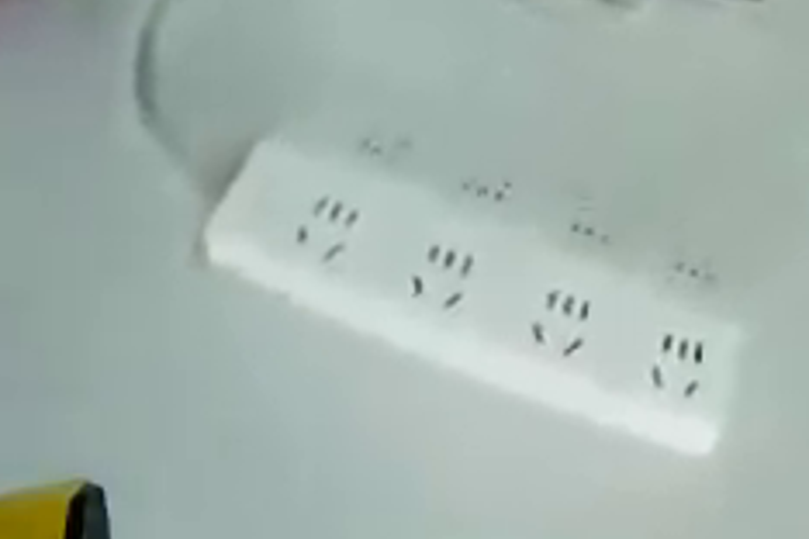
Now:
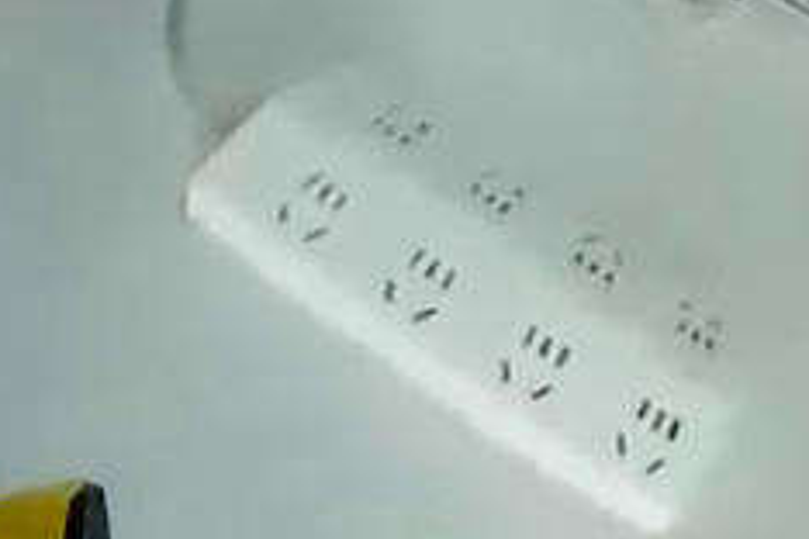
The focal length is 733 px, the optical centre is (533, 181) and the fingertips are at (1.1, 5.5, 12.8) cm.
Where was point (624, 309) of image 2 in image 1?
[626, 261]
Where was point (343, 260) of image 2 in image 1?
[367, 268]
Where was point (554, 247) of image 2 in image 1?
[551, 221]
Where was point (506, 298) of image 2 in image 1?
[522, 272]
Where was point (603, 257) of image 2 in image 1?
[595, 222]
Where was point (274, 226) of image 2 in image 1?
[296, 250]
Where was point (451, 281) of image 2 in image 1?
[469, 267]
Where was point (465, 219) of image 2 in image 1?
[466, 212]
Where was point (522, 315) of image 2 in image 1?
[540, 283]
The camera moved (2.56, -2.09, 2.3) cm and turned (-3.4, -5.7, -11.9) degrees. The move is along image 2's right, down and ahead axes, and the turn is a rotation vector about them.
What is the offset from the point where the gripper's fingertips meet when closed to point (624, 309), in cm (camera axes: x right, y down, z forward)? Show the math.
In image 1: (626, 261)
Lens distortion: small
Without the rotation = (626, 261) rotated by (3.4, 5.7, 11.9) degrees = (686, 244)
Parallax in y = 244 - 309 = -65 px
Pixels from centre = 244 - 181 = 63 px
Depth = (focal length * move down - pixels from centre * move ahead) / parallax = (733 * (-2.09) - 63 * 2.3) / (-65) = (-1531.97 - 144.9) / (-65) = -1676.87 / (-65) = 25.8 cm
Right of the camera = (x - centre x) * depth / focal length = (624 - 533) * 25.8 / 733 = 3.2 cm
Down from the camera = (y - centre y) * depth / focal length = (309 - 181) * 25.8 / 733 = 4.5 cm
Offset = (right, down, depth) - fingertips = (3.2, 4.5, 25.8) - (1.1, 5.5, 12.8) = (2.1, -1.0, 13.0) cm
If I closed now, would that point be between the fingertips? no
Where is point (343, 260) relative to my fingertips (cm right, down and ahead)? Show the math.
In image 1: (367, 268)
Lens distortion: small
Without the rotation = (367, 268) rotated by (3.4, 5.7, 11.9) degrees = (433, 195)
Parallax in x = 433 - 343 = 90 px
Pixels from centre = 433 - 533 = -100 px
Depth = (focal length * move right - pixels from centre * move ahead) / parallax = (733 * 2.56 - (-100) * 2.3) / 90 = (1876.48 - (-230)) / 90 = 2106.48 / 90 = 23.4 cm
Right of the camera ≈ -6.2 cm
Down from the camera ≈ 2.6 cm
Offset = (right, down, depth) - fingertips = (-6.2, 2.6, 23.4) - (1.1, 5.5, 12.8) = (-7.3, -2.9, 10.6) cm
If I closed now, would that point be between the fingertips? no
